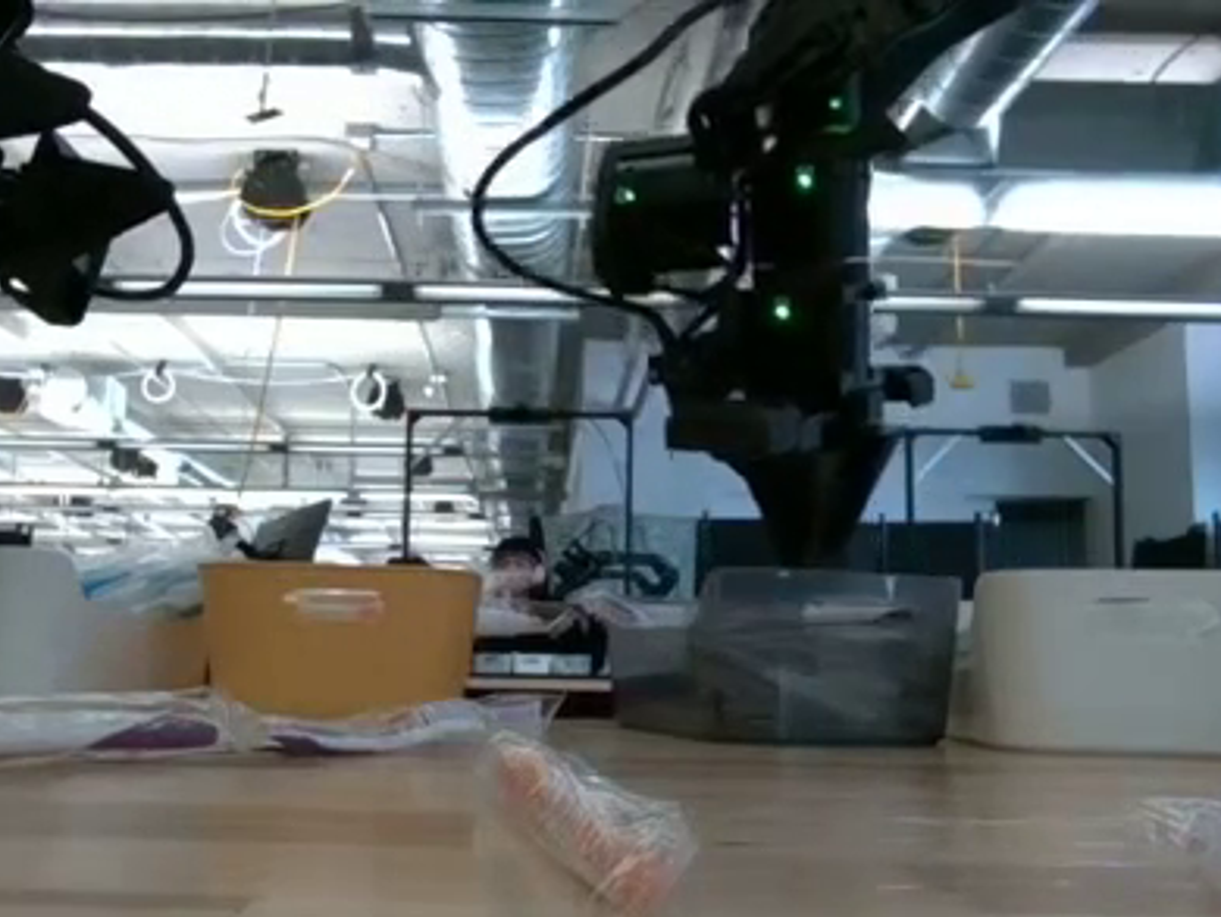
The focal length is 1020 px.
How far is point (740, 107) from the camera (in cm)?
47.3
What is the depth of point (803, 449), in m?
0.459
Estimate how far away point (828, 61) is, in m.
0.468
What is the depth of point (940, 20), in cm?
47.2
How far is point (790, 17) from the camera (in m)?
0.464
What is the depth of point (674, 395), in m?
0.548
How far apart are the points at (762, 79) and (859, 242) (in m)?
0.087
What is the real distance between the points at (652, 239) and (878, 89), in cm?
12.9
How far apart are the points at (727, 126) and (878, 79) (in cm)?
7.4
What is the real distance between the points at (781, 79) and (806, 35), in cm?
2.1
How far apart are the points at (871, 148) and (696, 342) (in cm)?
11.8
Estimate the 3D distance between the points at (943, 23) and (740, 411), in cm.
21.3
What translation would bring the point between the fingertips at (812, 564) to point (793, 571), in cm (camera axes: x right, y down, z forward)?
-1.5, 0.3, -1.7
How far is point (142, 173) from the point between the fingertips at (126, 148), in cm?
2.5
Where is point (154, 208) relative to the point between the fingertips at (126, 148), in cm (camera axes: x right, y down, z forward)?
0.1, 1.2, 2.2
